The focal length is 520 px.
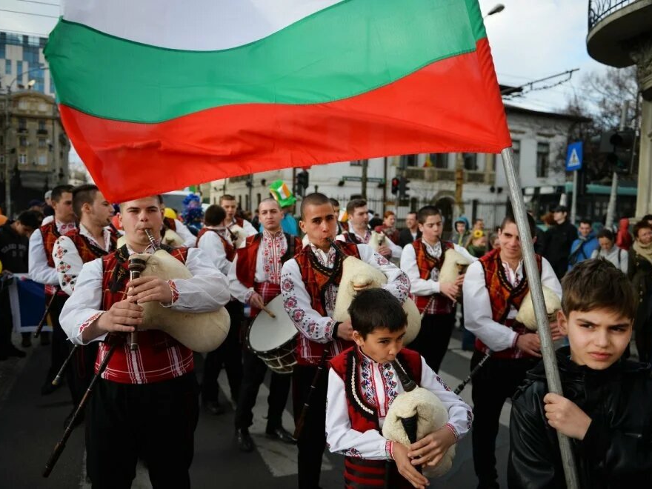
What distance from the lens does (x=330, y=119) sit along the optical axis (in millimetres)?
2455

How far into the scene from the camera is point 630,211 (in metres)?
21.9

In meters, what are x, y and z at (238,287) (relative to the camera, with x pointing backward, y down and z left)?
(-4.84, 0.40, 0.81)

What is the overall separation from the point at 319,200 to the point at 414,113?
1349mm

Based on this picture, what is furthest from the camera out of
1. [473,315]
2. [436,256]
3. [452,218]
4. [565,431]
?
[452,218]

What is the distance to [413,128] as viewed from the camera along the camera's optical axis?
2323 mm

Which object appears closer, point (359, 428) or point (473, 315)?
point (359, 428)

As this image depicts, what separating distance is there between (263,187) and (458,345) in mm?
29267

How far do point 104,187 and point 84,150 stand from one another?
0.65ft

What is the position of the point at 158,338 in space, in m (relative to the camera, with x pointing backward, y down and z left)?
(-2.59, 0.47, 0.83)

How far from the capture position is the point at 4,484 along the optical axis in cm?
377

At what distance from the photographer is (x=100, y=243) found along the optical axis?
4.41 m

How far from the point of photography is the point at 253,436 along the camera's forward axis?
4.66 m

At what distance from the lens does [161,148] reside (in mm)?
2417

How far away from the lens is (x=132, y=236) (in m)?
2.71

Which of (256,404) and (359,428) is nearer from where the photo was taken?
(359,428)

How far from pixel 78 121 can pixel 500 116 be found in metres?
1.81

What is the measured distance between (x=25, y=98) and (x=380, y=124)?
7822 cm

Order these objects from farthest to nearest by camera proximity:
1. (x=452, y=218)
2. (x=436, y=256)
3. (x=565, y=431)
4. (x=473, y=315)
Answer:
(x=452, y=218) → (x=436, y=256) → (x=473, y=315) → (x=565, y=431)

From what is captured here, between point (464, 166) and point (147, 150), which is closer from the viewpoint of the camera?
point (147, 150)

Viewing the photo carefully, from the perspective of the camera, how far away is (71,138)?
2.26 meters

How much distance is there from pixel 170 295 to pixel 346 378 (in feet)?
2.90

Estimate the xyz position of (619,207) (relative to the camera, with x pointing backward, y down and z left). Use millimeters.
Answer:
(-23676, -1667, -13346)
